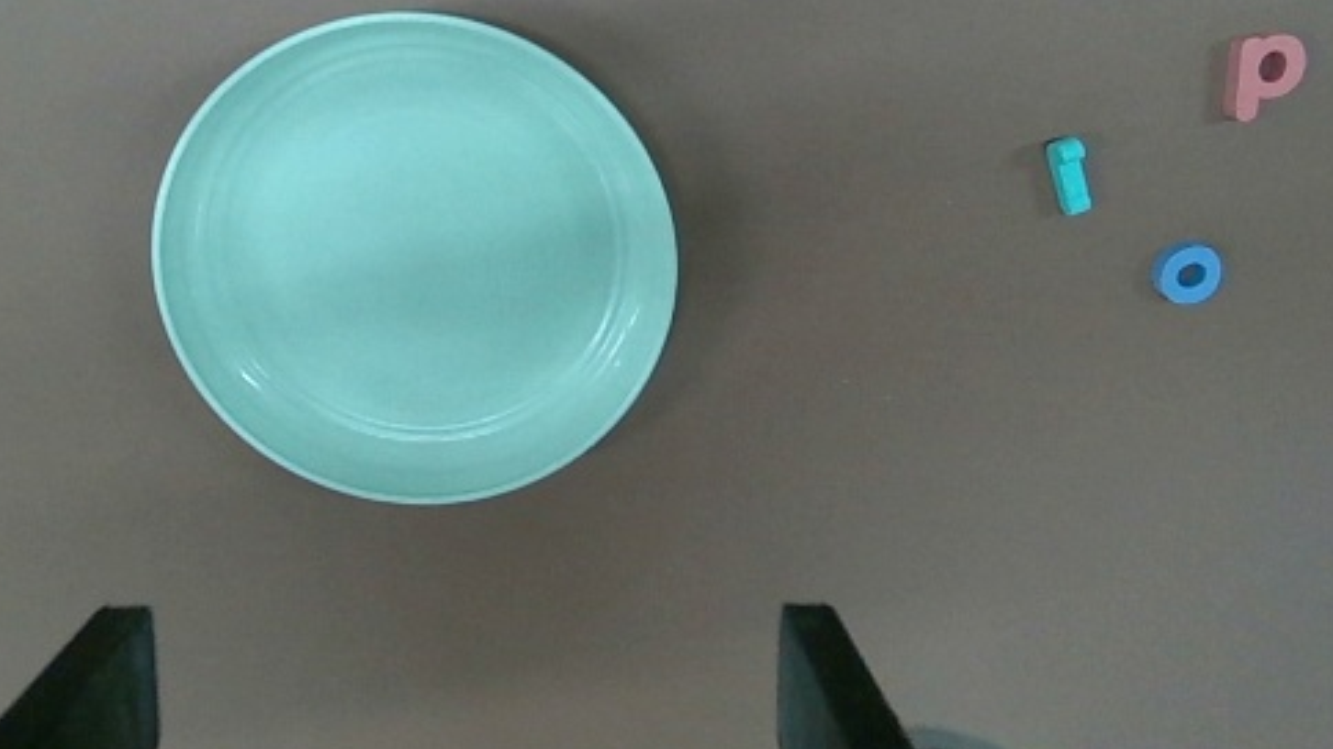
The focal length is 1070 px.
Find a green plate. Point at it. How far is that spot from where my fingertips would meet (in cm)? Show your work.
Where the fingertips would meet: at (470, 630), depth ≈ 16.4 cm
Green plate: at (414, 249), depth ≈ 42.3 cm
Ahead = object depth - fingertip depth = 42.3 - 16.4 = 25.9 cm
Right of the fingertips ≈ -3.8 cm
Down from the fingertips ≈ -5.3 cm
Distance = √(ahead² + right² + down²) = √(25.9² + (-3.8)² + (-5.3)²) = 26.7 cm
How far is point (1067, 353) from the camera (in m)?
0.440
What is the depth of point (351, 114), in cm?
40.5
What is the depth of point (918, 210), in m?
0.421
